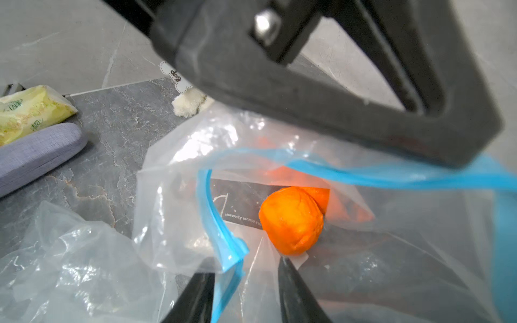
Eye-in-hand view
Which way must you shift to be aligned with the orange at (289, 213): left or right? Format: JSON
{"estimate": "right"}

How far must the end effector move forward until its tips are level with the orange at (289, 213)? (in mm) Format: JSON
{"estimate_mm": 75}

